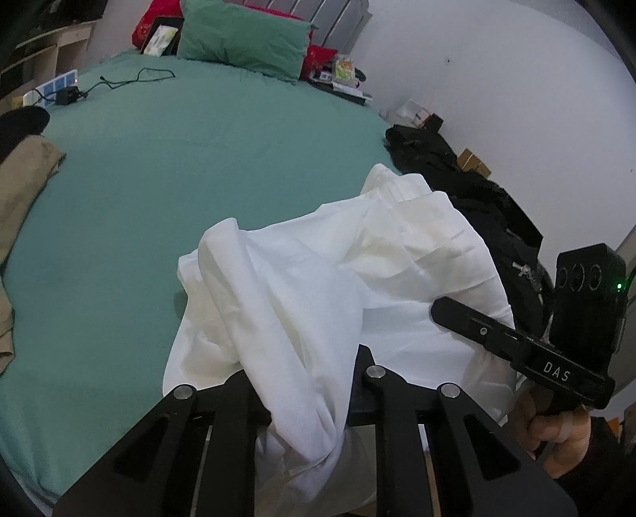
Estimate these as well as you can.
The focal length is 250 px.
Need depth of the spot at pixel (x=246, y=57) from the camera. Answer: 74.9 centimeters.
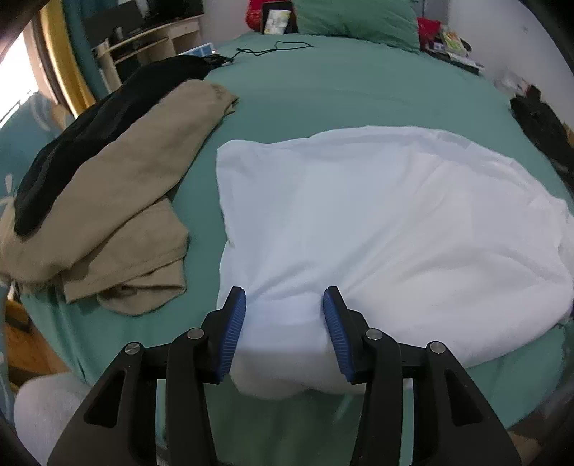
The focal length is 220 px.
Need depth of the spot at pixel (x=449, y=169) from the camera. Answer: 16.2 centimeters.
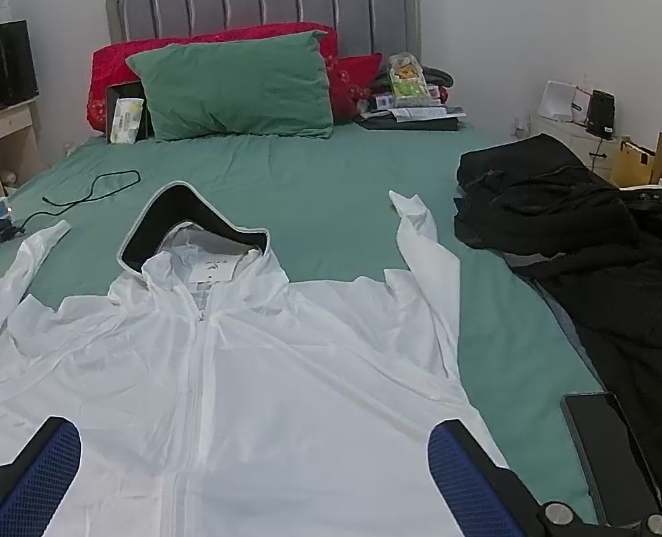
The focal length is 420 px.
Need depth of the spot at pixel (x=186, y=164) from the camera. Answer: 99.7 centimeters.
